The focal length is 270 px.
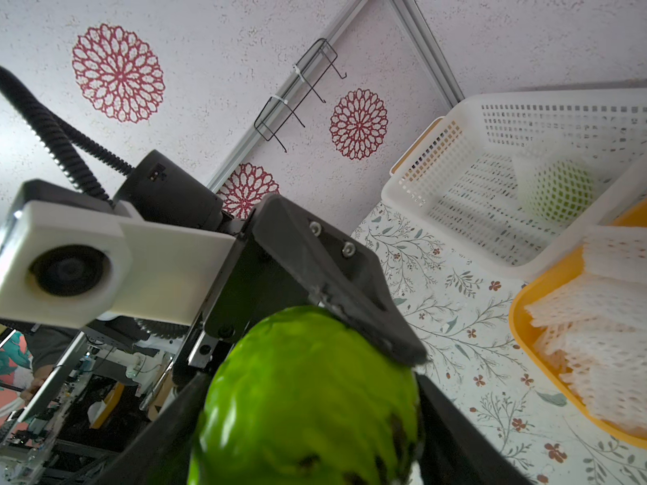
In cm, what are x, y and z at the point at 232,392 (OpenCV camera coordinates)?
(-2.4, 3.7, 7.2)

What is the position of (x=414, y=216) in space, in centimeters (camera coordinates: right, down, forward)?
(16.0, -4.3, 49.0)

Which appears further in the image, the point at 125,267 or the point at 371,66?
the point at 371,66

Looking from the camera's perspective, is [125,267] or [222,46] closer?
[125,267]

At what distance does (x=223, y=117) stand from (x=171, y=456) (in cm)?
69.0

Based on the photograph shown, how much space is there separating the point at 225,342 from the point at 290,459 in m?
0.085

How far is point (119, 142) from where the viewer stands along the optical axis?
593 millimetres

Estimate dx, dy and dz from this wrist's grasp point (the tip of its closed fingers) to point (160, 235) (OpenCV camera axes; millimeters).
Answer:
(-64, -52, 13)

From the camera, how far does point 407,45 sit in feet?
2.306

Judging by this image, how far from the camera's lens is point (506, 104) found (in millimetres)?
497

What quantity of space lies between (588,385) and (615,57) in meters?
0.486

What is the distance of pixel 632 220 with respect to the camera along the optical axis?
1.045ft

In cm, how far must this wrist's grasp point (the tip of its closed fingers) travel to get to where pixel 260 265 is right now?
5.9

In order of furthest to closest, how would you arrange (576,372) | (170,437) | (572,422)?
(572,422), (576,372), (170,437)

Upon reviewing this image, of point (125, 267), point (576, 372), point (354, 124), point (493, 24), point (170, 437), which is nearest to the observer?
point (170, 437)

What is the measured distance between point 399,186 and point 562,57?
1.122 feet

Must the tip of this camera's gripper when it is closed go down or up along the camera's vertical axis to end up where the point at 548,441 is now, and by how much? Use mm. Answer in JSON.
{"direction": "down", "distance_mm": 155}

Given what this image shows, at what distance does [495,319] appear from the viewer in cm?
41.4

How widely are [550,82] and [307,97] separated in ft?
1.668

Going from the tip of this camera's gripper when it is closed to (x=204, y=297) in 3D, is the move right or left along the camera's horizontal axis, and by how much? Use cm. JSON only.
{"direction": "left", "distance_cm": 5.6}

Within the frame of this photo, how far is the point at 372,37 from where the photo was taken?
670 millimetres

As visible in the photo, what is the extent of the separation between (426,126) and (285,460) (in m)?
0.891

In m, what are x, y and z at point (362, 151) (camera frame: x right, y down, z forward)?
(0.109, -0.244, 0.780)

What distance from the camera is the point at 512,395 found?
355 mm

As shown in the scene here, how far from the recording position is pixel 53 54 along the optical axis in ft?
1.649

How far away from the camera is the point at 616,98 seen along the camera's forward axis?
1.169 feet
